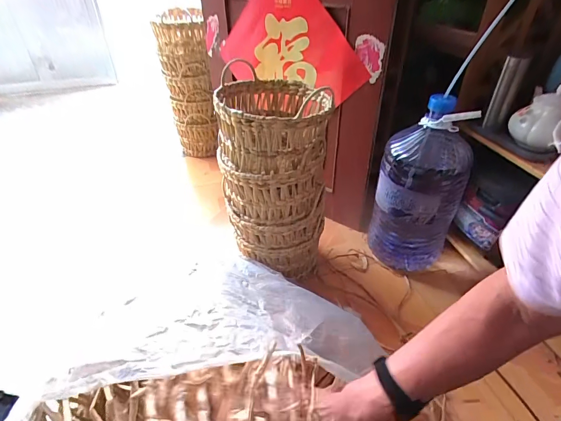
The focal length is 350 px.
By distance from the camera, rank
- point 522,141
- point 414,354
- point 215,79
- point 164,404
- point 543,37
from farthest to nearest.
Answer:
point 215,79 → point 543,37 → point 522,141 → point 164,404 → point 414,354

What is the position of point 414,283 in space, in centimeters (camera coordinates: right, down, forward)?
(38.5, 21.0, 99.6)

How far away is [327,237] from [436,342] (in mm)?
753

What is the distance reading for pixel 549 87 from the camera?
808 millimetres

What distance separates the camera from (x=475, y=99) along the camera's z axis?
0.890 m

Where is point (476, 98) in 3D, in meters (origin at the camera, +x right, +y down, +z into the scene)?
(0.500, -0.287, 0.886)

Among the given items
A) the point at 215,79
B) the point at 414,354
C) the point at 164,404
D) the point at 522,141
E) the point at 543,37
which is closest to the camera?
the point at 414,354

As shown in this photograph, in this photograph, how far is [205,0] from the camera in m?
1.062

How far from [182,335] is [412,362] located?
340mm

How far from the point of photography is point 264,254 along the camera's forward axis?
2.974 feet

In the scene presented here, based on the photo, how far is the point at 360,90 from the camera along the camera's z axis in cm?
92.1

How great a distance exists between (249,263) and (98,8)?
6.811 ft

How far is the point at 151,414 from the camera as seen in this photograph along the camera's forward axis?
45.2 cm

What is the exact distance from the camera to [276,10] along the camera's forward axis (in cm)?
94.9

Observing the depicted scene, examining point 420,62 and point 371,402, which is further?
point 420,62

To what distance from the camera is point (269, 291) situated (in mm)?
765

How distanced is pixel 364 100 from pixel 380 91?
0.169 ft

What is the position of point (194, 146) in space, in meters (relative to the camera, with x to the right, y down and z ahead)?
(-0.388, -0.291, 1.563)

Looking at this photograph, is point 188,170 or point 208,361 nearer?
point 208,361

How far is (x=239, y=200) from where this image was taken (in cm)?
83.4

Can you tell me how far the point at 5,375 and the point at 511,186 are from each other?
50.86 inches

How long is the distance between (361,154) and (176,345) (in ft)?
2.792
